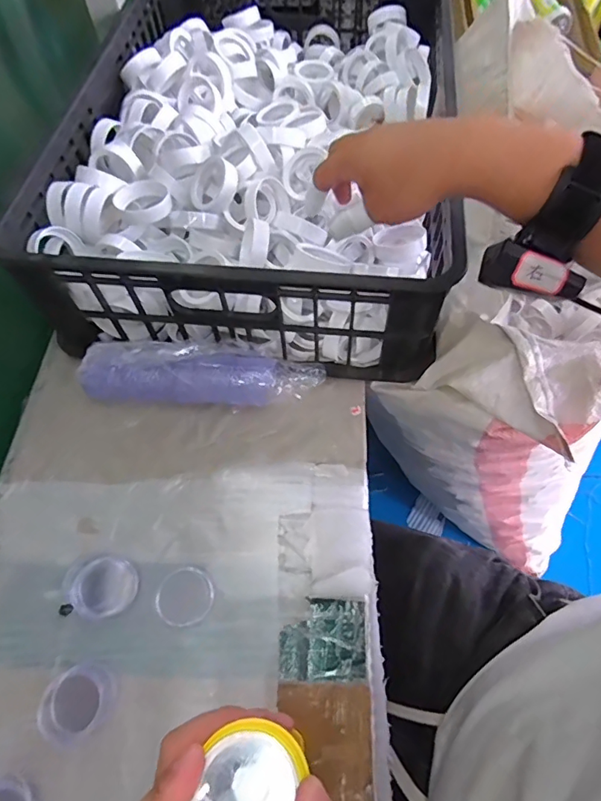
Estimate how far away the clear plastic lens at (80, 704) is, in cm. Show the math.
Endpoints: (39, 704), (113, 704)
Physical size ≈ 5.3 cm
Apparent size = 113 - 39 = 74 px
Focal length ≈ 470 px
Distance = focal length * physical size / apparent size = 470 * 5.3 / 74 = 33.7 cm
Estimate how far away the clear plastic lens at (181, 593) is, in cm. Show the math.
Endpoints: (185, 567), (185, 627)
Physical size ≈ 4.9 cm
Apparent size = 627 - 567 = 60 px
Distance = focal length * physical size / apparent size = 470 * 4.9 / 60 = 38.4 cm
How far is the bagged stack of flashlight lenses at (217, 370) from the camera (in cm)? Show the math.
Endpoints: (77, 371), (324, 378)
Physical size ≈ 23.7 cm
Apparent size = sqrt((324 - 77)^2 + (378 - 371)^2) = 247 px
Distance = focal length * physical size / apparent size = 470 * 23.7 / 247 = 45.1 cm
